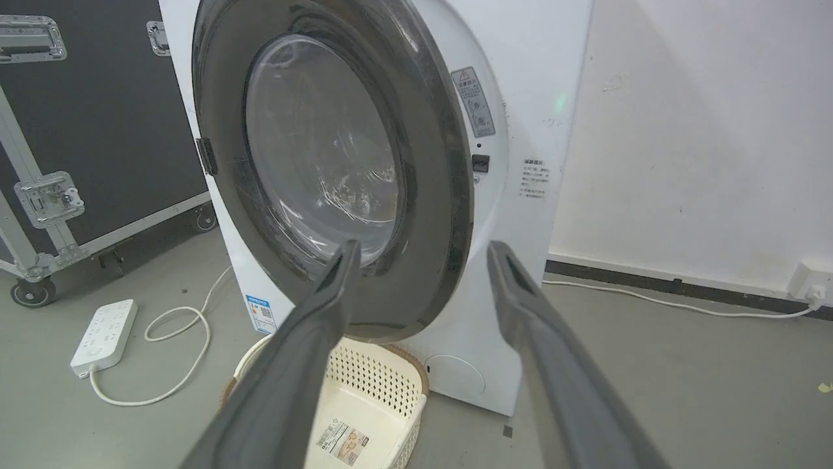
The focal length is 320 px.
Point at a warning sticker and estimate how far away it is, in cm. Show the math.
Position in the image: (473, 101)
Endpoints: (461, 69), (487, 135)
Apparent size = √((487 − 461)² + (135 − 69)²) = 71 px
True size ≈ 8.1 cm
Distance from the camera = focal length × true size ÷ apparent size = 320 × 8.1 ÷ 71 = 36.5 cm
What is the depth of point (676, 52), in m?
0.666
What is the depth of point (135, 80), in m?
0.950
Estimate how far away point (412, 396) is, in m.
0.560
